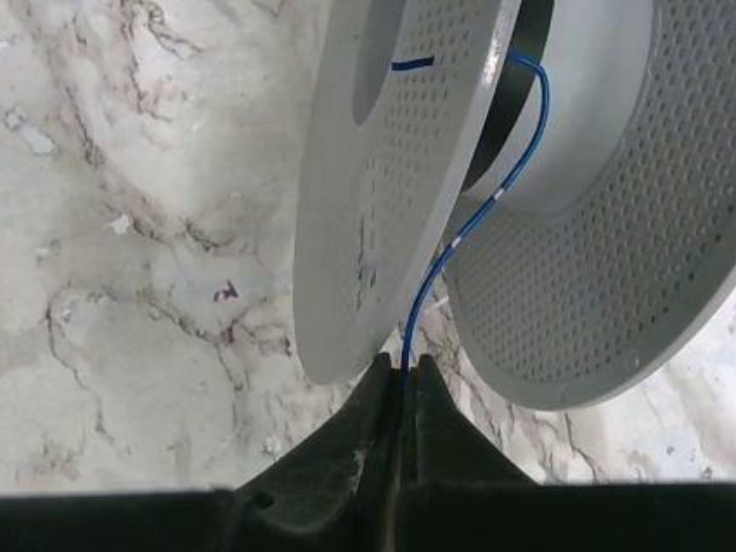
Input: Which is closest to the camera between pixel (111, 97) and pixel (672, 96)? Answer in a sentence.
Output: That's pixel (672, 96).
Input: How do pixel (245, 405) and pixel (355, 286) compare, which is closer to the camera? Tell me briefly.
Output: Should be pixel (355, 286).
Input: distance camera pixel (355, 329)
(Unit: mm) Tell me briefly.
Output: Approximately 151 mm.
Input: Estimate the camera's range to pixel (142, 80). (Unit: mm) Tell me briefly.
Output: 273 mm.
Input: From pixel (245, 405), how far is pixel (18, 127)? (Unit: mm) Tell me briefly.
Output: 132 mm
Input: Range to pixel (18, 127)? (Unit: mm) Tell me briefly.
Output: 260 mm, roughly.
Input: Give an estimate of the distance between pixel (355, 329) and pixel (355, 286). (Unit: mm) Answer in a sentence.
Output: I get 11 mm.
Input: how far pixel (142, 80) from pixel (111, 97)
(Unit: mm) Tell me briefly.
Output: ~14 mm
